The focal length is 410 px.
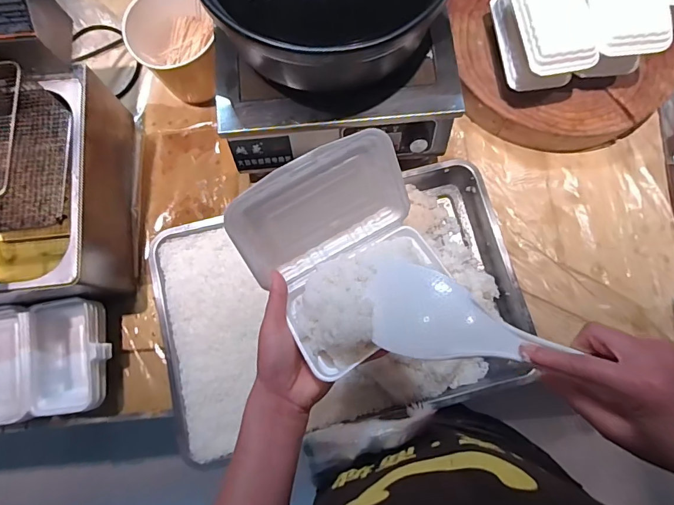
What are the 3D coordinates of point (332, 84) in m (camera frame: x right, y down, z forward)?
(-0.006, -0.247, 0.609)

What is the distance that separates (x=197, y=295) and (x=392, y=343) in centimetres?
41.8

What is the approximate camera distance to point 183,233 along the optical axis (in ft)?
2.325

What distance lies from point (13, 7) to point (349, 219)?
0.539m

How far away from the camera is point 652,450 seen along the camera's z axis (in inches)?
12.05

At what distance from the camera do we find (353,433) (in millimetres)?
485

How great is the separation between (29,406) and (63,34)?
56.7cm

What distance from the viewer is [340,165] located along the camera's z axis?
424mm

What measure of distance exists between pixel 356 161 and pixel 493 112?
42.8 cm

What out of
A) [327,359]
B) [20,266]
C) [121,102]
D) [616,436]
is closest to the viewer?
[616,436]

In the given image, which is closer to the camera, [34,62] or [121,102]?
[34,62]

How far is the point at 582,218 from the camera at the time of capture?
75.4cm

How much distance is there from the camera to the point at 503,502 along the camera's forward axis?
1.055ft

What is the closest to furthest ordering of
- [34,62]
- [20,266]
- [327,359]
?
1. [327,359]
2. [34,62]
3. [20,266]

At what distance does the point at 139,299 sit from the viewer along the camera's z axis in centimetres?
72.7

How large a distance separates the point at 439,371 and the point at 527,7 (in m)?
0.578

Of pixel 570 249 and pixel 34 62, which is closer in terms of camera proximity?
pixel 34 62

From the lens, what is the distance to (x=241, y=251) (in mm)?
409

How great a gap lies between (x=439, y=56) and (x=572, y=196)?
36.3 cm

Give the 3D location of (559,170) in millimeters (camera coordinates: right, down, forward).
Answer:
(412, -152, 766)

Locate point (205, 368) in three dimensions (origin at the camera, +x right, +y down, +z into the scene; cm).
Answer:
(-21.5, 19.0, 67.6)

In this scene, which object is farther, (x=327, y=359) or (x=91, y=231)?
(x=91, y=231)

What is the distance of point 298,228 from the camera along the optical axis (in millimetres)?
441
